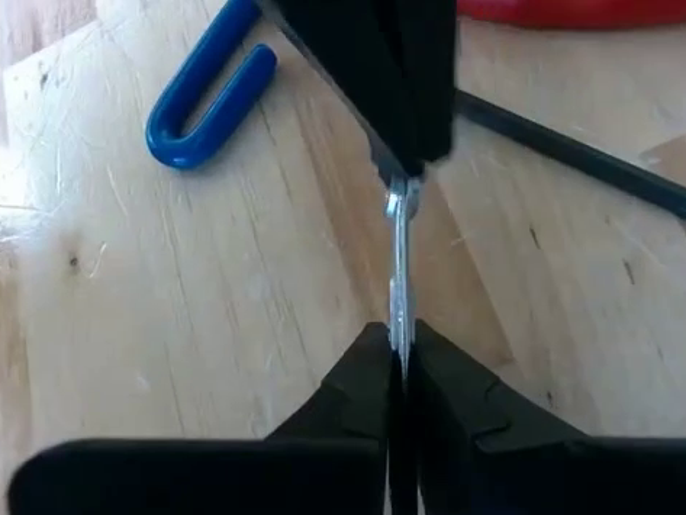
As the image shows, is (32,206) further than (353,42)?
Yes

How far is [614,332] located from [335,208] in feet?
0.225

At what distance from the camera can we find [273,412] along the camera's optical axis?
4.37 inches

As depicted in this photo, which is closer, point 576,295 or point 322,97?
point 576,295

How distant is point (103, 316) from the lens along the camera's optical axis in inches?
5.20

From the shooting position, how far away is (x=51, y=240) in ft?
0.475

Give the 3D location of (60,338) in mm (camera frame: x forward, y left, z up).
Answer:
(135, 80, -23)

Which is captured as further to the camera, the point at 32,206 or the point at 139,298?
the point at 32,206

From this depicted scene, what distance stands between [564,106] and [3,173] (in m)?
0.172

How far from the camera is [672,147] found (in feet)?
0.325

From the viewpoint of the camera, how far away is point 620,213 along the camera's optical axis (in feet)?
0.324

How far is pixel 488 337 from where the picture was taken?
0.331 feet

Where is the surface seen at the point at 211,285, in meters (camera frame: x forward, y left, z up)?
(0.124, 0.034, -0.007)

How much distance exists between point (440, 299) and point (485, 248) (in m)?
0.015

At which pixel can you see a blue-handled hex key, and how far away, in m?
(240, 99), 0.132 m

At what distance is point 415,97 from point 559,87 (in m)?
0.060

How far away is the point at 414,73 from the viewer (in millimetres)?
67

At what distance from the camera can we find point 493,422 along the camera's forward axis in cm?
6.1
